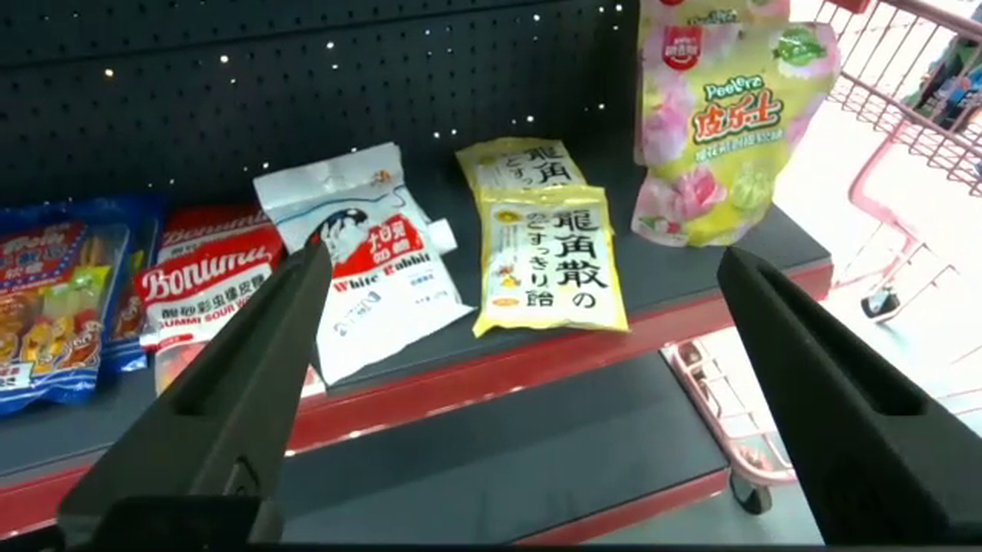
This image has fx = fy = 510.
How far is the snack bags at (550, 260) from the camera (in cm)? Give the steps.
Actual span ≈ 12.0 cm
Opposite edges: (482, 263), (613, 258)
Span in the image = √((613 − 482)² + (263 − 258)²) = 131 px
Distance = focal length × actual span / span in the image = 510 × 12.0 / 131 = 46.7 cm
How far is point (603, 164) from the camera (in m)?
0.600
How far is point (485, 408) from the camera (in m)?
0.811
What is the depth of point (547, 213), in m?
0.514
